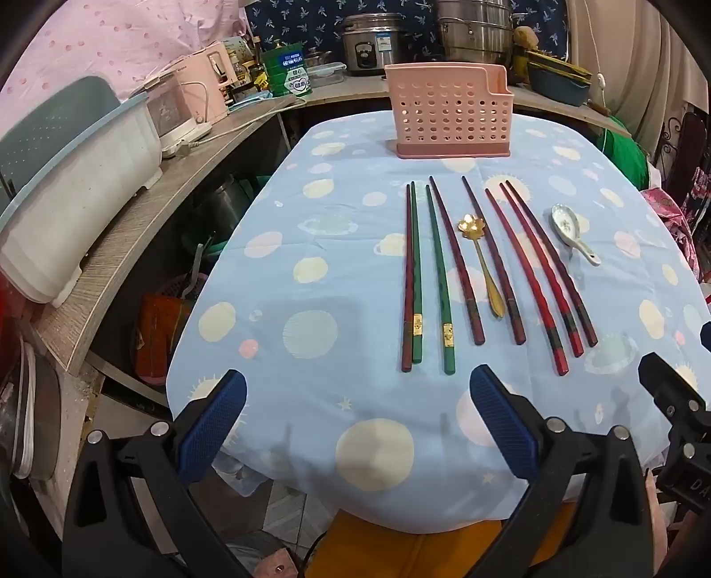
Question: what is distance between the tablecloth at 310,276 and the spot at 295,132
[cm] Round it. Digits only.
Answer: 75

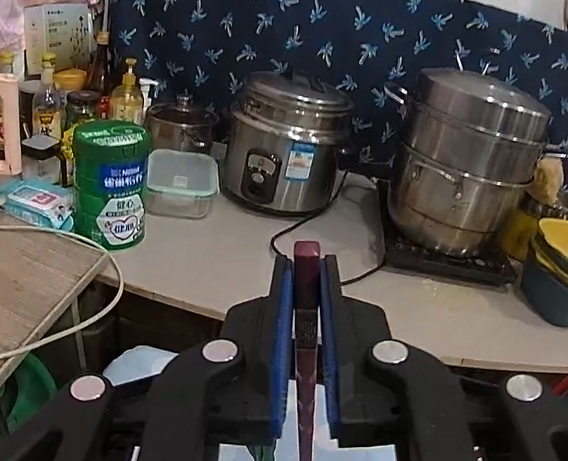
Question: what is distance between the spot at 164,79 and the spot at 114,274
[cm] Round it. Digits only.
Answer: 69

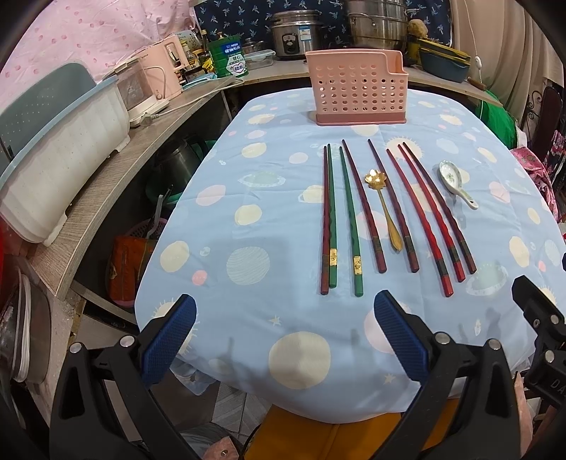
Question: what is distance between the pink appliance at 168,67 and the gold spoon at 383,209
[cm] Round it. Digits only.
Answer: 82

